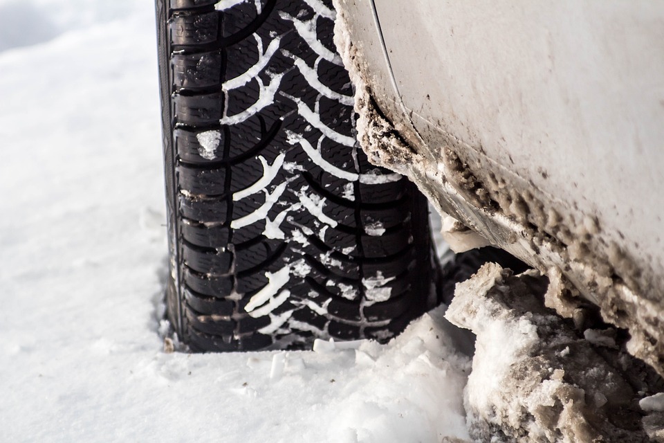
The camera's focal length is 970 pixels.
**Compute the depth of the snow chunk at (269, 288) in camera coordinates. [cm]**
Roughly 75.1 cm.

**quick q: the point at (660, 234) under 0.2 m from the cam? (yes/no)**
no

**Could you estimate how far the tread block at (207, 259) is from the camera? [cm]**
Somewhere near 74.4 cm.

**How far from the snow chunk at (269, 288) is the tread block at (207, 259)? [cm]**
Roughly 5.3 cm.

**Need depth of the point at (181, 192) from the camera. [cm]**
Roughly 72.9 cm.

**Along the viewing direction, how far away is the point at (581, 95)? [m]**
Somewhere near 0.509 m.

